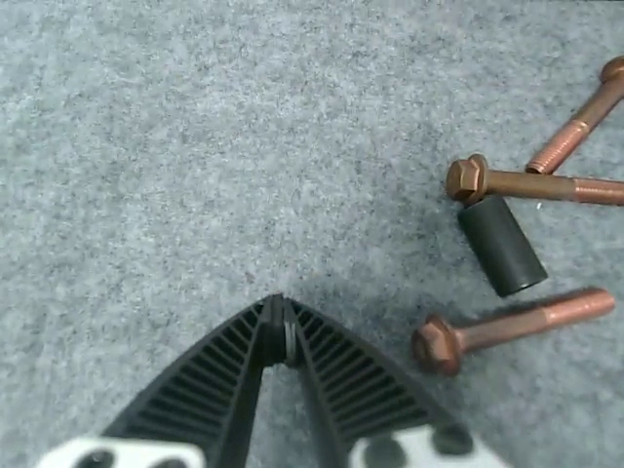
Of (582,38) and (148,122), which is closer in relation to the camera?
(148,122)

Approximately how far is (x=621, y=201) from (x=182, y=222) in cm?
17.4

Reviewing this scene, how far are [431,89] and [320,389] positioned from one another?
0.155m

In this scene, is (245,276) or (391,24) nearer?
(245,276)

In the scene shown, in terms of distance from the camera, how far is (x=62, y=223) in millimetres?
171

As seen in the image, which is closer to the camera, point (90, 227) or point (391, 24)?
point (90, 227)

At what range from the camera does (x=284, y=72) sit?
0.203 metres

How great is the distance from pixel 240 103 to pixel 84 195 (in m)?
0.075

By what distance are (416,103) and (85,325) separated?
0.532ft

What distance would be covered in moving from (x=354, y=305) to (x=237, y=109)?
3.94 inches

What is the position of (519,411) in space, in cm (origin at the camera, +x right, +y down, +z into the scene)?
(7.1, 6.0, 15.0)

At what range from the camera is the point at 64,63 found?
20.1cm

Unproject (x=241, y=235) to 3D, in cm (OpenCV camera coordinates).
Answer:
(-2.7, 0.1, 17.2)

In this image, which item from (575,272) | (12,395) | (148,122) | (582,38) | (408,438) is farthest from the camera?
(582,38)

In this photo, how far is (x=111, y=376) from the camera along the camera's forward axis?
15.1 cm

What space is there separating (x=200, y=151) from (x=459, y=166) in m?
0.105

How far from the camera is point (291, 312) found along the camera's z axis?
120 mm

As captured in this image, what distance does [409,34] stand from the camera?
214 mm

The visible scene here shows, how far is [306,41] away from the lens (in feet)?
0.691

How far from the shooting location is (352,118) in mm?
194

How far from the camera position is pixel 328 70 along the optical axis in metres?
0.204

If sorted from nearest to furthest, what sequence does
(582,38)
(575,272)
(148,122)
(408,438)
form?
(408,438) < (575,272) < (148,122) < (582,38)

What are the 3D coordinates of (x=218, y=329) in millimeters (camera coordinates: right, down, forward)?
(-24, 25, 114)
